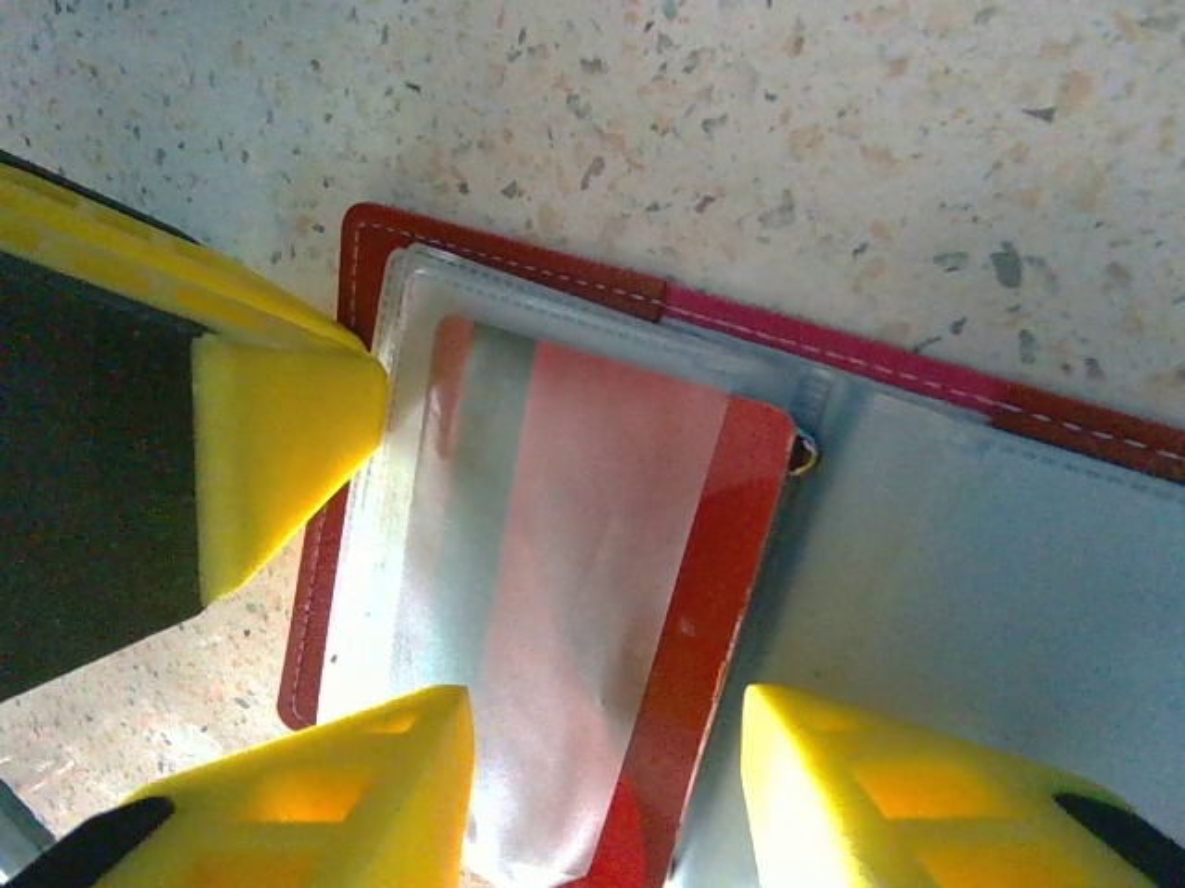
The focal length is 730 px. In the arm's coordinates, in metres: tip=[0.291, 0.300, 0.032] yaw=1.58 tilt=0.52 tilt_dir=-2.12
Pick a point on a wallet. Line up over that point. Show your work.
Wallet: pixel (969, 578)
Going straight down, the gripper lands at: (646, 673)
Gap right in the image ≈ 0.040 m
Gap up in the image ≈ 0.019 m
Image right, in the arm's axes = (cos(yaw), sin(yaw)) = (cos(1.58), sin(1.58)) = (-0.009, 1.000)
Image up, in the arm's axes = (-sin(yaw), cos(yaw)) = (-1.000, -0.009)
Move = gap right * image right + gap up * image up = 0.040 * (-0.009, 1.000) + 0.019 * (-1.000, -0.009) = (-0.019, 0.040) m
New position = tip + move = (0.291, 0.300) + (-0.019, 0.040) = (0.272, 0.340) m
Distance to move = sqrt((-0.019)^2 + 0.040^2) = 0.044 m
Lined up already (within 0.02 m)? 0.044 >= 0.02, so no
